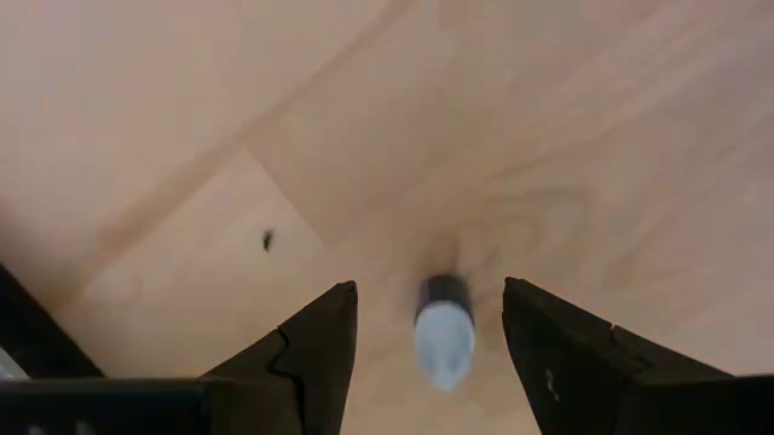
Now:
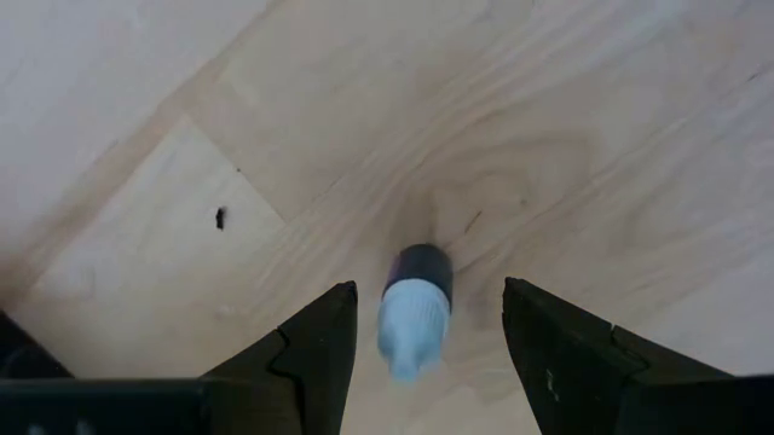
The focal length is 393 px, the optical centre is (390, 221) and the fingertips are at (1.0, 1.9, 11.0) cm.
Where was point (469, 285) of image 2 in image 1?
[486, 311]
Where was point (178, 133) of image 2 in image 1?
[237, 164]
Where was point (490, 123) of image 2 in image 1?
[509, 175]
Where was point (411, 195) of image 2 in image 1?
[438, 231]
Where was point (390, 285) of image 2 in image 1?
[423, 307]
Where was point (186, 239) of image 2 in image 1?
[233, 257]
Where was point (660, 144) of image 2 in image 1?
[653, 200]
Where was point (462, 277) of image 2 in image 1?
[480, 304]
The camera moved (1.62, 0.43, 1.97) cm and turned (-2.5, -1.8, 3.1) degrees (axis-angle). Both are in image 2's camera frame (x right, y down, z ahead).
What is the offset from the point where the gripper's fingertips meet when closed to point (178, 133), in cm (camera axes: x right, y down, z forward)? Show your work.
Same point in image 1: (237, 164)
Lens distortion: small
Without the rotation = (237, 164) rotated by (2.5, 1.8, -3.1) degrees = (247, 155)
Shift in x = 247 − 178 = 69 px
Pixels from centre = 247 − 390 = -143 px
Depth = (focal length × move right − pixels from centre × move ahead) ÷ shift = (393 × 1.62 − (-143) × 1.97) ÷ 69 = (636.66 − (-281.71)) ÷ 69 = 918.37 ÷ 69 = 13.3 cm
Right of the camera = (x − centre x) × depth ÷ focal length = (178 − 390) × 13.3 ÷ 393 = -7.2 cm
Down from the camera = (y − centre y) × depth ÷ focal length = (133 − 221) × 13.3 ÷ 393 = -3.0 cm
From the fingertips = (right, down, depth) − fingertips = (-7.2, -3.0, 13.3) − (1.0, 1.9, 11.0) = (-8.2, -4.9, 2.3) cm
Between the fingers? no
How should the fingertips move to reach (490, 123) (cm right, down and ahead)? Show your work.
Same point in image 1: (509, 175)
Lens distortion: small
Without the rotation = (509, 175) rotated by (2.5, 1.8, -3.1) degrees = (520, 150)
Shift in x = 520 − 490 = 30 px
Pixels from centre = 520 − 390 = 130 px
Depth = (focal length × move right − pixels from centre × move ahead) ÷ shift = (393 × 1.62 − 130 × 1.97) ÷ 30 = (636.66 − 256.1) ÷ 30 = 380.56 ÷ 30 = 12.7 cm
Right of the camera = (x − centre x) × depth ÷ focal length = (490 − 390) × 12.7 ÷ 393 = 3.2 cm
Down from the camera = (y − centre y) × depth ÷ focal length = (123 − 221) × 12.7 ÷ 393 = -3.2 cm
From the fingertips = (right, down, depth) − fingertips = (3.2, -3.2, 12.7) − (1.0, 1.9, 11.0) = (2.2, -5.1, 1.7) cm
Between the fingers? no
